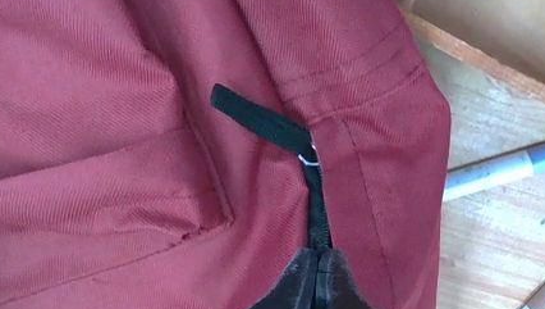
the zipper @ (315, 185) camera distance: 8 inches
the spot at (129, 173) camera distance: 9 inches
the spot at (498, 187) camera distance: 10 inches
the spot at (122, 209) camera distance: 9 inches
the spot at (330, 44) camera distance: 8 inches
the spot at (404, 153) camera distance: 8 inches
